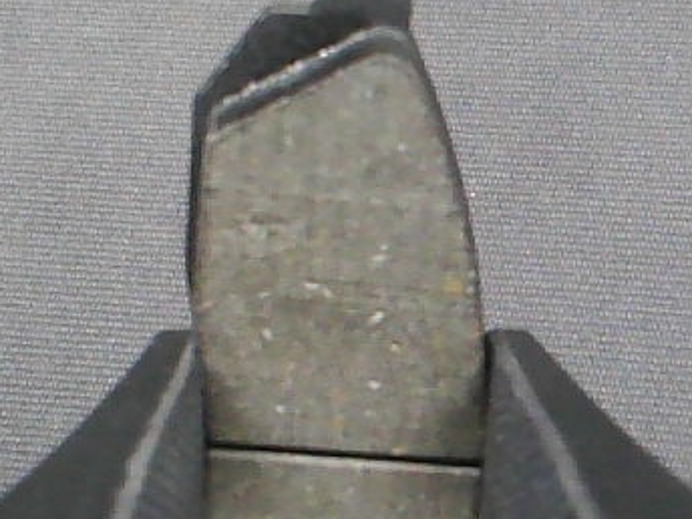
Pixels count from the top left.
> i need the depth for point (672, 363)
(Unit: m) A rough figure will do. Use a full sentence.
Point (672, 363) appears at a camera distance of 0.30m.
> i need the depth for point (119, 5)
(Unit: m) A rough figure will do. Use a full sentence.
Point (119, 5) appears at a camera distance of 0.34m.
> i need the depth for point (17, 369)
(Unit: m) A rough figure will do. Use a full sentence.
Point (17, 369) appears at a camera distance of 0.32m.
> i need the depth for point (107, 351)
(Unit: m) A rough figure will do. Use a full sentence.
Point (107, 351) appears at a camera distance of 0.32m.
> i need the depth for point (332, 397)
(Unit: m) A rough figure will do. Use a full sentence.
Point (332, 397) appears at a camera distance of 0.12m.
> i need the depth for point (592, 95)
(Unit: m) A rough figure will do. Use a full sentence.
Point (592, 95) appears at a camera distance of 0.32m.
